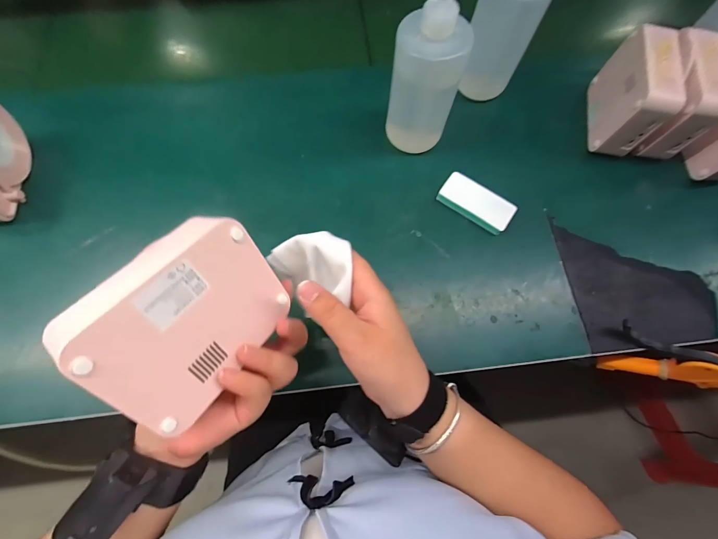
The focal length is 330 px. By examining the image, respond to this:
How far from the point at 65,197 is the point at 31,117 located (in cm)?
14.0

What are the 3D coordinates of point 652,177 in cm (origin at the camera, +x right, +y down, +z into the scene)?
(39.5, -12.4, 44.7)

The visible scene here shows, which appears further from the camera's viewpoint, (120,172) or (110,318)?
(120,172)

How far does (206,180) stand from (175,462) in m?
0.327

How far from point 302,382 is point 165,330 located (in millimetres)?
189

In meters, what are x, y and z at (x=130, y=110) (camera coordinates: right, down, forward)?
(-0.314, -0.218, 0.457)

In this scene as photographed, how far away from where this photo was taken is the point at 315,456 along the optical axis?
1.087 ft

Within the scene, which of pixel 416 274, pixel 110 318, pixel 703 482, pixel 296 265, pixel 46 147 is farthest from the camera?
pixel 703 482

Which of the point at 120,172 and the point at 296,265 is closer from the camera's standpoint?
the point at 296,265

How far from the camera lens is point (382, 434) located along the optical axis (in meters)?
0.289

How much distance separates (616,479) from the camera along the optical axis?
1.070m

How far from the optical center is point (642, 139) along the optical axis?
0.414m

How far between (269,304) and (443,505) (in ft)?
0.649

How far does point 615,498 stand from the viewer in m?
1.088

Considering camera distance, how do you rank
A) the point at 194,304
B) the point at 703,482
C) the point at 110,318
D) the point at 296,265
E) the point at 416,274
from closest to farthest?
the point at 110,318
the point at 194,304
the point at 296,265
the point at 416,274
the point at 703,482

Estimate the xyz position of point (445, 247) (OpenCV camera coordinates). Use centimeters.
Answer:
(10.7, -2.7, 41.5)

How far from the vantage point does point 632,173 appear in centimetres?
45.9

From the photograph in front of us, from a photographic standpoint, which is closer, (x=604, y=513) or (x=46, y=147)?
(x=604, y=513)

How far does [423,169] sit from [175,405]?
377 millimetres

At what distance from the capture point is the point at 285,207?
1.455 ft

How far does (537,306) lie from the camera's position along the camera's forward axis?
388mm

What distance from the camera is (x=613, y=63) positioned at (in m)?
0.443

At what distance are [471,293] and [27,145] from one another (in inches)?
23.55
